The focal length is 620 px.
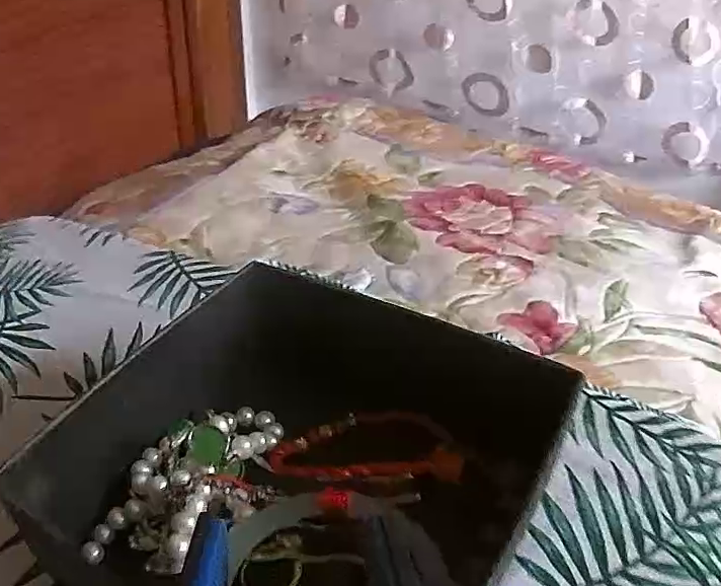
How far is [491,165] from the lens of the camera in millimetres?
1237

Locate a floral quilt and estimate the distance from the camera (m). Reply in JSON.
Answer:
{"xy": [503, 225], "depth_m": 1.024}

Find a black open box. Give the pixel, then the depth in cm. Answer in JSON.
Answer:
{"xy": [301, 346], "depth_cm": 22.9}

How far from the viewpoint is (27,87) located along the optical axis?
917 millimetres

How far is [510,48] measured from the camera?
1.844 meters

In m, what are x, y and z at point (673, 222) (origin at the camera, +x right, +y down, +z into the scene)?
(0.598, -0.150, 1.083)

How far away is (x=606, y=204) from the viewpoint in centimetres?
113.1

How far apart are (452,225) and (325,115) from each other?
485 millimetres

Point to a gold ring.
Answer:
(290,574)

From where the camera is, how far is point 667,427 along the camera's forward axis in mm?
241

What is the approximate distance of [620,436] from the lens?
23.8 centimetres

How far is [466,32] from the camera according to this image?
6.170ft

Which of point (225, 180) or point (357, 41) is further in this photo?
point (357, 41)

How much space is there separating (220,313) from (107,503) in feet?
0.255

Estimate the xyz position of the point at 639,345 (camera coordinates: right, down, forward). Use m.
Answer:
(0.368, 0.058, 0.763)

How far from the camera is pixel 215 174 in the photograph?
104.8 cm

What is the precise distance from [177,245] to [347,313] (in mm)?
689

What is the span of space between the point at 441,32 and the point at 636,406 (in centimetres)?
190.4

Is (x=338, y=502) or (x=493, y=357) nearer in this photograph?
(x=338, y=502)

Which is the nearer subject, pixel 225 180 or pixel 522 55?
pixel 225 180

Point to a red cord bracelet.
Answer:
(383, 453)
